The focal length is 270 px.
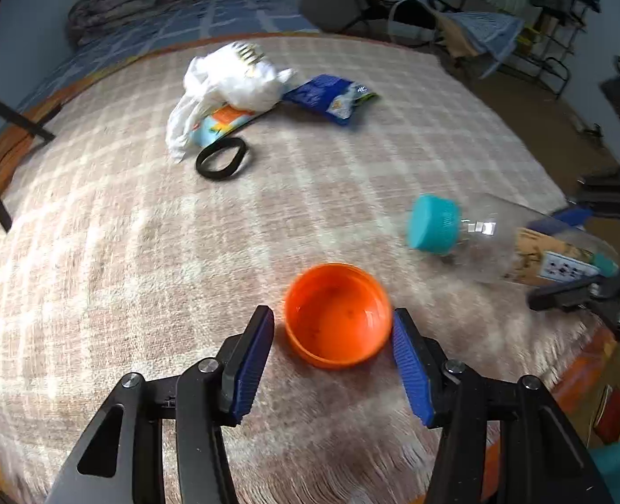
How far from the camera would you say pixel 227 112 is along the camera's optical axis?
20.4cm

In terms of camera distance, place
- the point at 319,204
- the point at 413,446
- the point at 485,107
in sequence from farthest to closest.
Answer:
the point at 485,107
the point at 319,204
the point at 413,446

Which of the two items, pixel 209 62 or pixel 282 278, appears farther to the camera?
pixel 209 62

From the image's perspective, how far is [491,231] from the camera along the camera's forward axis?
4.64 inches

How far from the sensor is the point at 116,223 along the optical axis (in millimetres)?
153

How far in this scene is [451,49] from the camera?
2.086ft

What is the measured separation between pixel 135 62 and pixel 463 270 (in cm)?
47.5

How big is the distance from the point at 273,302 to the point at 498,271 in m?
0.124

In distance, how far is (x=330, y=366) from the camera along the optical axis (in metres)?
0.111

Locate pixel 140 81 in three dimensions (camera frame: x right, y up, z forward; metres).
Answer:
(-0.226, 0.217, 0.252)

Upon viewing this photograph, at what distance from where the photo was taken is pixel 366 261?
15.5 cm

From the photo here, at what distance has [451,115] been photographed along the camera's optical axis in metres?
0.266

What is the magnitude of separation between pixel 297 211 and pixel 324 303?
6.7 centimetres

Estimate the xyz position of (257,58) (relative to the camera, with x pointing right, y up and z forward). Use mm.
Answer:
(-43, 146, 167)

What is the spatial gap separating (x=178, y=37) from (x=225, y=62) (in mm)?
512

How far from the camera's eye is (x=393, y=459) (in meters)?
0.105

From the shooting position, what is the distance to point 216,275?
0.469 feet

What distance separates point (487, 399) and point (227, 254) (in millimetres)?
140

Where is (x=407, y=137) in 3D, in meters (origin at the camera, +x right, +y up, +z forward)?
(0.087, 0.104, 0.222)

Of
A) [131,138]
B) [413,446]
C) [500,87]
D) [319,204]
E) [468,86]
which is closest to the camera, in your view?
[413,446]

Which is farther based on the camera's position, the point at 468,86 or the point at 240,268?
the point at 468,86

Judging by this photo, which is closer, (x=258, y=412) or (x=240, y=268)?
(x=258, y=412)

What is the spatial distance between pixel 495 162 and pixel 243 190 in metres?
0.252
